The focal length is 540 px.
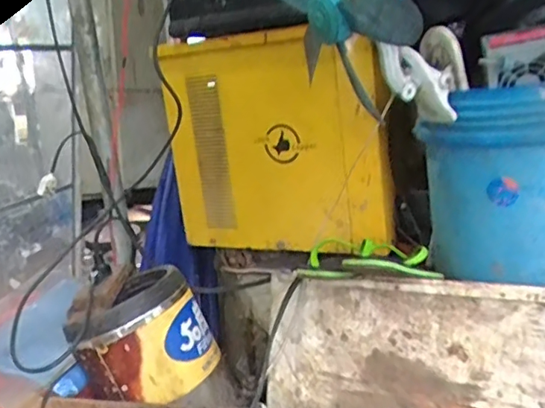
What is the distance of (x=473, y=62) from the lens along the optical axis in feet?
2.659

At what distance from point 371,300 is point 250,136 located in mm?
452

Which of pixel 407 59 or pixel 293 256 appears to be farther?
pixel 293 256

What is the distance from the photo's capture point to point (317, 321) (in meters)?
0.929

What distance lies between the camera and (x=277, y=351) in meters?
0.964

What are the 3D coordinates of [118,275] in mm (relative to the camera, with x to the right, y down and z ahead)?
(-333, 155, 1160)

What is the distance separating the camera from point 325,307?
3.029 ft

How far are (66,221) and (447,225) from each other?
97.6cm

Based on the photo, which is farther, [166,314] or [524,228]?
[166,314]

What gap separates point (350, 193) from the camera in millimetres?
1068

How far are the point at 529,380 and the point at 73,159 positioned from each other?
1167 mm

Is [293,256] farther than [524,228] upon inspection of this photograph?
Yes

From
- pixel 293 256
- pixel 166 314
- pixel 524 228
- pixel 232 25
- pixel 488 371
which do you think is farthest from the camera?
pixel 293 256

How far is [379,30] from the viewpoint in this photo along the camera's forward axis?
2.163 feet

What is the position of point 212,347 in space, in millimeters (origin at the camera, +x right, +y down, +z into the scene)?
(-115, 276, 1031)

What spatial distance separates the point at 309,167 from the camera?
3.596ft

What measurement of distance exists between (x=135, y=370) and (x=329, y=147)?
55.0 centimetres

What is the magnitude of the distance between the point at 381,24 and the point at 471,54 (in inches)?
9.33

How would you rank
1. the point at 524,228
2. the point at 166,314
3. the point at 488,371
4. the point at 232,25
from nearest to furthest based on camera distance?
the point at 488,371 < the point at 524,228 < the point at 166,314 < the point at 232,25

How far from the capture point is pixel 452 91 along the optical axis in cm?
85.6

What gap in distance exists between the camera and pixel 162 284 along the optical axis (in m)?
0.982

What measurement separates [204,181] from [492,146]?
2.093 feet

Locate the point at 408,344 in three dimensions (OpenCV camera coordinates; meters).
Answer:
(0.210, 0.217, 0.831)
